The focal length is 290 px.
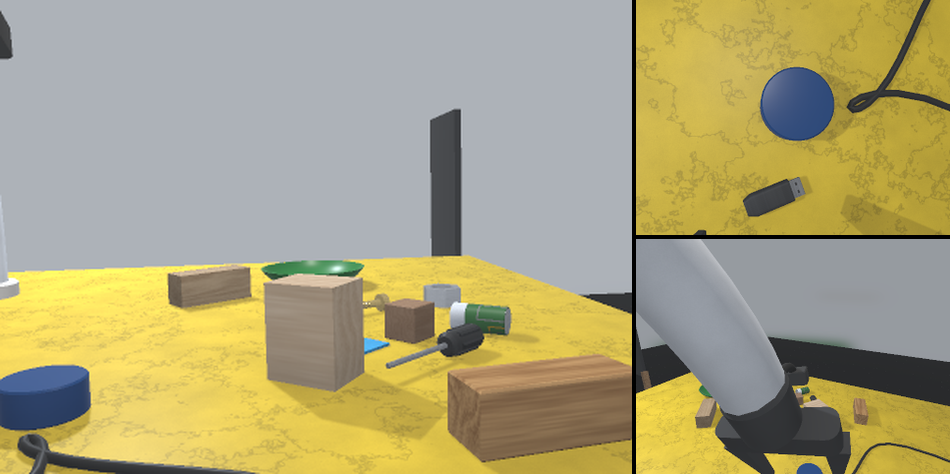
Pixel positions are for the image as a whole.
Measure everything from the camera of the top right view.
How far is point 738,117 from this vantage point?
230 millimetres

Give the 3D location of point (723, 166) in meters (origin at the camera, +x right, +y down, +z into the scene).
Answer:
(-0.052, 0.037, 0.226)

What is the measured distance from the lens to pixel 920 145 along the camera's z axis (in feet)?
0.82

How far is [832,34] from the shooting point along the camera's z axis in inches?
9.67

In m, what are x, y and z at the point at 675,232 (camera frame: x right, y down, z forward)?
(-0.085, 0.083, 0.218)

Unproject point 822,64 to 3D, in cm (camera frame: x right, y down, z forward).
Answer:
(2.4, -4.5, 24.2)

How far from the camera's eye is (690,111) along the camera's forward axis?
22.6 centimetres

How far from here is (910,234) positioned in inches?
9.54

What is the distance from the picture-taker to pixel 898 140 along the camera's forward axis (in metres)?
0.25

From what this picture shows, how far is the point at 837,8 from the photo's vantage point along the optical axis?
248 mm

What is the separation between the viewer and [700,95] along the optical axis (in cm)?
22.8

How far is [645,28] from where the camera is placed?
0.741ft
